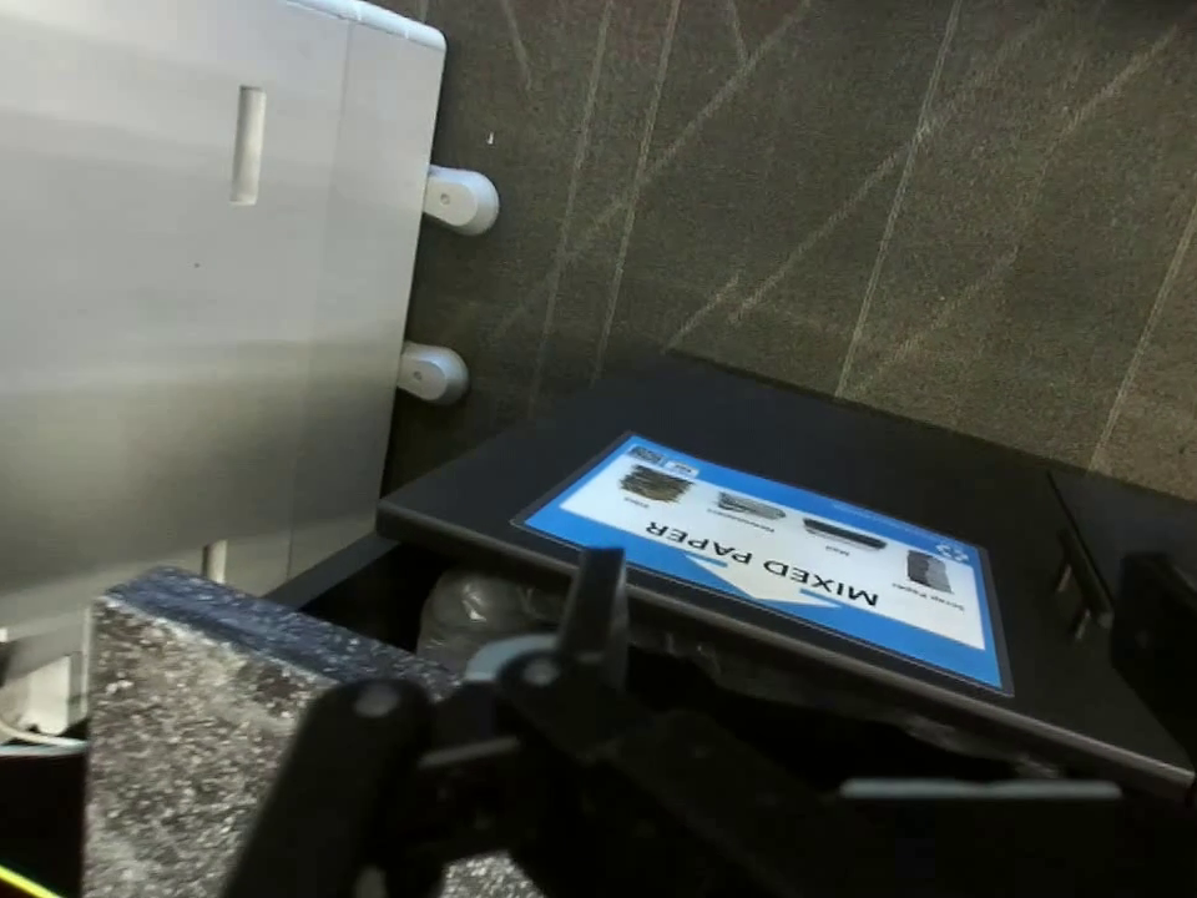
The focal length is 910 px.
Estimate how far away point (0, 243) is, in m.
0.616
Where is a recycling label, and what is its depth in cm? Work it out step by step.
Position in the image: (759, 540)
Endpoints: (578, 478), (997, 621)
Size in the image = √((997 - 578)² + (621 - 478)²) = 443 px
Actual size ≈ 28.5 cm
Depth = focal length · actual size / size in the image = 910 · 28.5 / 443 = 58.5 cm
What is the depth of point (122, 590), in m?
0.354
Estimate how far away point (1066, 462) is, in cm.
107.7
